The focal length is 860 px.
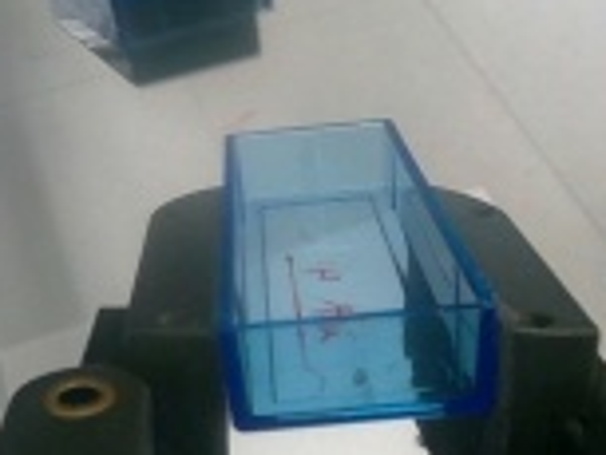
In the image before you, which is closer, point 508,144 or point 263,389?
point 263,389

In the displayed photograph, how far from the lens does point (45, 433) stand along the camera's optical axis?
0.216 ft

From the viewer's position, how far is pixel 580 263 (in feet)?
0.802

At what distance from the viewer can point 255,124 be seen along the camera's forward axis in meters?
0.278

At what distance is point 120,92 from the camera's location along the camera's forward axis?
28.9 centimetres

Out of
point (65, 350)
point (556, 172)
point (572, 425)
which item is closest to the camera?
point (572, 425)

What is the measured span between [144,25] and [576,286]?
0.164 m

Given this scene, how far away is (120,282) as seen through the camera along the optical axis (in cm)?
24.3

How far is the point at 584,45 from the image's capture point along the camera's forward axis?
0.297 meters

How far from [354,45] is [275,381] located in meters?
0.235

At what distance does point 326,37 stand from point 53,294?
132 mm

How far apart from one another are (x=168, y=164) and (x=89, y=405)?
0.663 ft

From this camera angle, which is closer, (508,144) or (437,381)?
(437,381)

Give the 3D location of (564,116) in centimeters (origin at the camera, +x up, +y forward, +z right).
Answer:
(3.5, 27.7, 8.2)

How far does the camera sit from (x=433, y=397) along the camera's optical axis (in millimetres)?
79

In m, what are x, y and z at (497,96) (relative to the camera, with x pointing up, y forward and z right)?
(0.042, 0.283, 0.062)

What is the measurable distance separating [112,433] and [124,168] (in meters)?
0.209

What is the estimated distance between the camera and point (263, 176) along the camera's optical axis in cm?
11.8

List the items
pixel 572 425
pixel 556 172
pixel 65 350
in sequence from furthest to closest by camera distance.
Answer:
pixel 556 172 > pixel 65 350 > pixel 572 425

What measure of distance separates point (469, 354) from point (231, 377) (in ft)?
0.071

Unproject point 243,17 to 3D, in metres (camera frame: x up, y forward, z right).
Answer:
(0.028, 0.114, -0.008)

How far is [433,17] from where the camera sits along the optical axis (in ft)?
1.007
